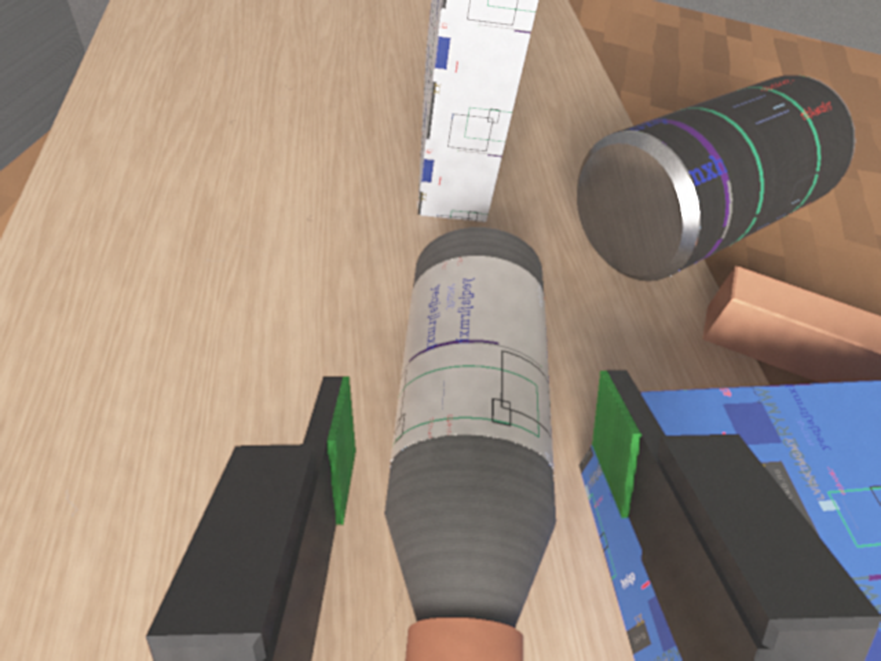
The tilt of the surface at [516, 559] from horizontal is 41°.
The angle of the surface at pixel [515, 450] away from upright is 70°.
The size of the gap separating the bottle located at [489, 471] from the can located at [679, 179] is 0.054 metres.
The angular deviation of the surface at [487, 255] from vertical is 88°.
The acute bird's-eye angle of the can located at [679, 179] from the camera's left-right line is 34°.
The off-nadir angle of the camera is 39°.
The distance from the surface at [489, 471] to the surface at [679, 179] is 0.145 metres.
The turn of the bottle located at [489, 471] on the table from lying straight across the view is 86°.
